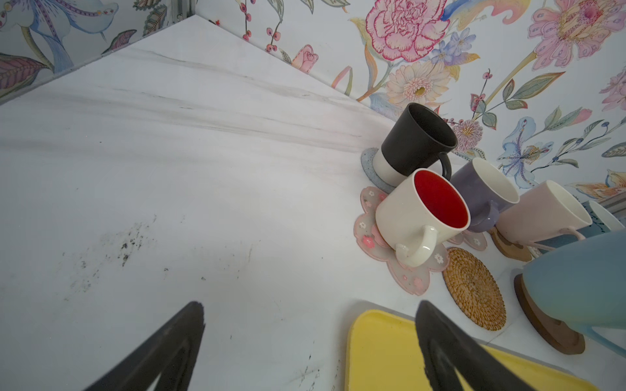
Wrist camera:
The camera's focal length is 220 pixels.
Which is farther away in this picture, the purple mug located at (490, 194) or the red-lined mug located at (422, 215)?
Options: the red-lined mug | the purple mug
the purple mug

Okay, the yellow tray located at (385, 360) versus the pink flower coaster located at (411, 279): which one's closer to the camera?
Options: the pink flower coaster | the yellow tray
the yellow tray

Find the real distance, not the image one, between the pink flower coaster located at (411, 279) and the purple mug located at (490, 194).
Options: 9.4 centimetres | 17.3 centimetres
17.3 centimetres

